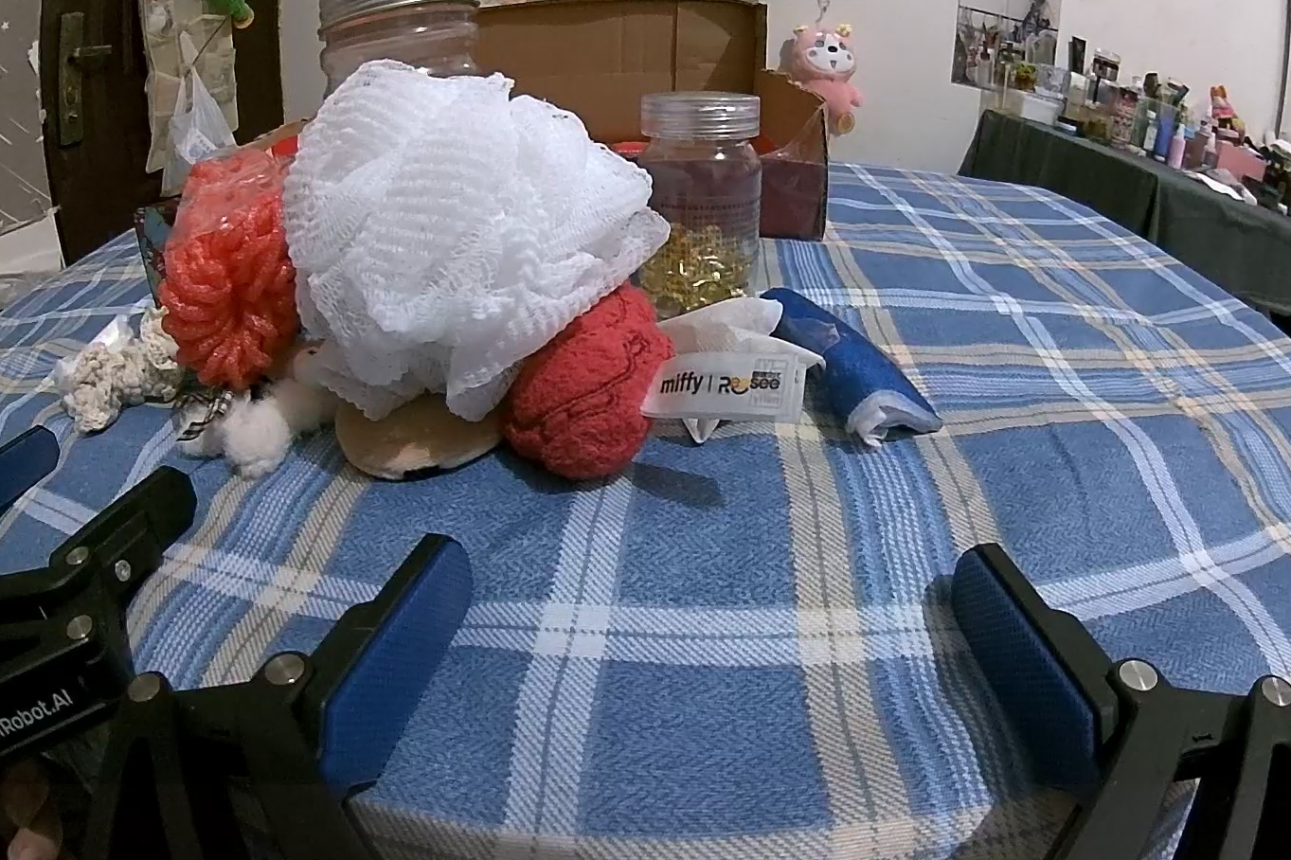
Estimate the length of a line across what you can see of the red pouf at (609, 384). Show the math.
True size ≈ 4.3 cm
Edge pixels: (524, 455), (667, 338)
Size in the image = √((667 − 524)² + (455 − 338)²) = 185 px
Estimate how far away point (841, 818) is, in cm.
6.7
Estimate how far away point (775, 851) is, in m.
0.06
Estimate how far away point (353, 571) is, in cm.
10.3
